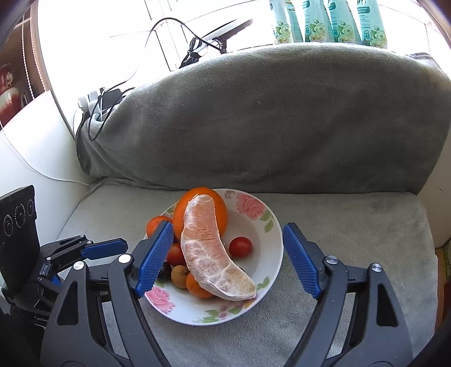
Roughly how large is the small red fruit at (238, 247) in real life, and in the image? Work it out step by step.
Physical size ≈ 2.6 cm
Edge pixels: (228, 247), (252, 247)
Size in the image = 252 - 228 = 24 px
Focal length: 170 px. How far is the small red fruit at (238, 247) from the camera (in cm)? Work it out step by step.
Distance = focal length × physical size / size in the image = 170 × 2.6 / 24 = 18.4 cm
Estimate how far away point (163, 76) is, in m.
0.192
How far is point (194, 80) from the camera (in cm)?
17.2
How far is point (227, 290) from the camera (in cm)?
12.1
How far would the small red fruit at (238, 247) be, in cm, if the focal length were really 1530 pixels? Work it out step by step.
Distance = focal length × physical size / size in the image = 1530 × 2.6 / 24 = 165.8 cm
